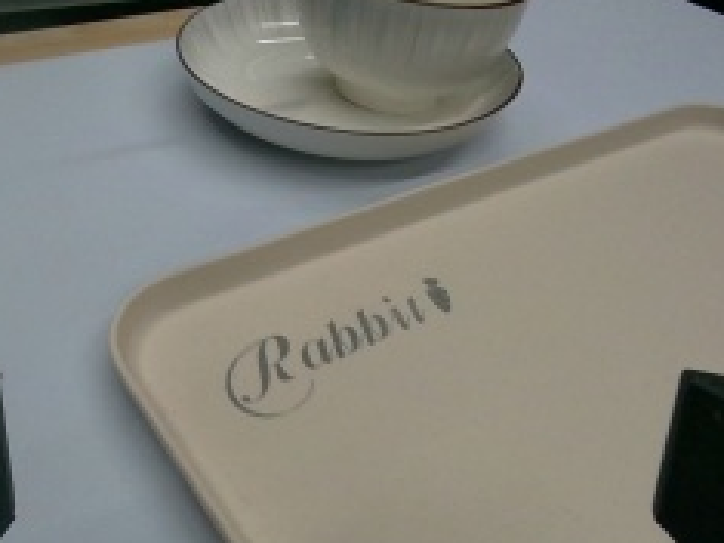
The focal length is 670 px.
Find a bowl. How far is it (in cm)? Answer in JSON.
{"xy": [405, 41], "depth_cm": 30.1}
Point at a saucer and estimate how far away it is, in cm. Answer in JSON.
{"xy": [260, 81], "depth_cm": 37.1}
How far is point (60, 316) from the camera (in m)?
0.25
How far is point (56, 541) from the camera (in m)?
0.18
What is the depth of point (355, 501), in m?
0.20
